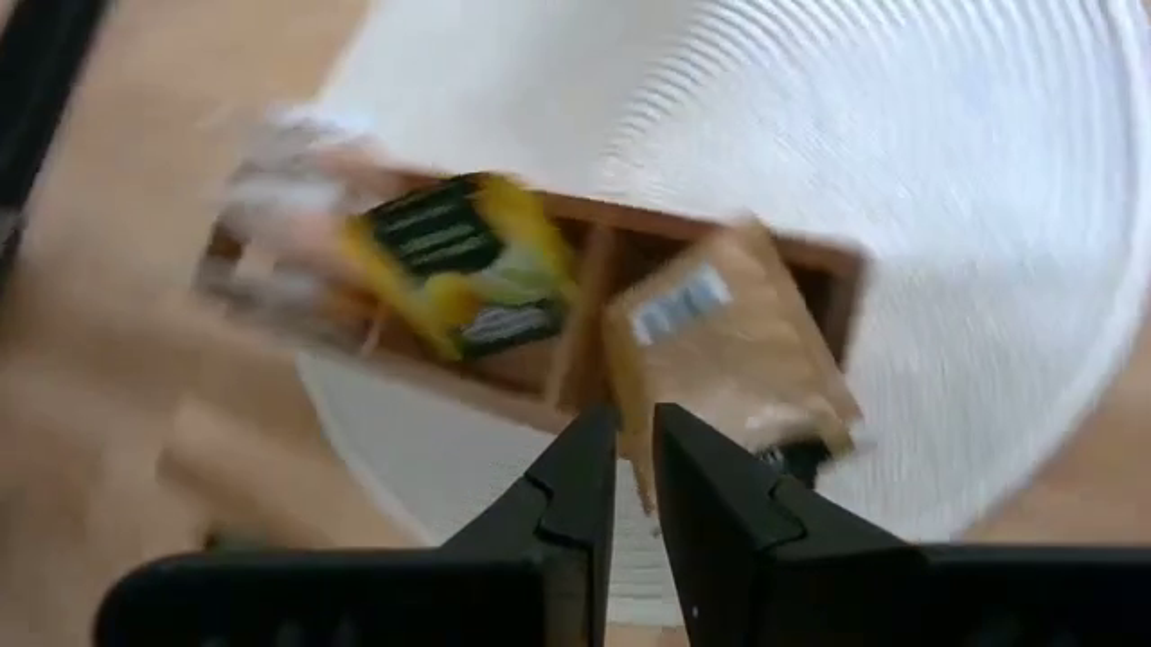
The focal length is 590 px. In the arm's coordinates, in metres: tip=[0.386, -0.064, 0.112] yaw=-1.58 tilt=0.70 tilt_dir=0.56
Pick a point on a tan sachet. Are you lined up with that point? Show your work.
Tan sachet: pixel (729, 342)
Where the gripper would land, going straight down: (744, 439)
Gap right in the image ≈ 0.008 m, after correcting for the viewing angle (in raw pixels, the point is left of the landing spot)
Gap up in the image ≈ 0.024 m
Image right, in the arm's axes = (cos(yaw), sin(yaw)) = (cos(-1.58), sin(-1.58)) = (-0.009, -1.000)
Image up, in the arm's axes = (-sin(yaw), cos(yaw)) = (1.000, -0.009)
Move = gap right × image right + gap up × image up = 0.008 × (-0.009, -1.000) + 0.024 × (1.000, -0.009) = (0.024, -0.008) m
Goal = tip + move = (0.386, -0.064) + (0.024, -0.008) = (0.410, -0.072) m
Distance to move = √(0.024² + (-0.008)²) = 0.025 m
Lined up (within 0.02 m)? 0.025 ≥ 0.02, so no
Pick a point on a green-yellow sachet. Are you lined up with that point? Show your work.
Green-yellow sachet: pixel (459, 261)
Where the gripper would land, going straight down: (744, 439)
Gap right in the image ≈ -0.082 m
Gap up in the image ≈ 0.058 m
Image right, in the arm's axes = (cos(yaw), sin(yaw)) = (cos(-1.58), sin(-1.58)) = (-0.009, -1.000)
Image up, in the arm's axes = (-sin(yaw), cos(yaw)) = (1.000, -0.009)
Move = gap right × image right + gap up × image up = -0.082 × (-0.009, -1.000) + 0.058 × (1.000, -0.009) = (0.059, 0.081) m
Goal = tip + move = (0.386, -0.064) + (0.059, 0.081) = (0.445, 0.017) m
Distance to move = √(0.059² + 0.081²) = 0.100 m
Lined up (within 0.02 m)? 0.100 ≥ 0.02, so no
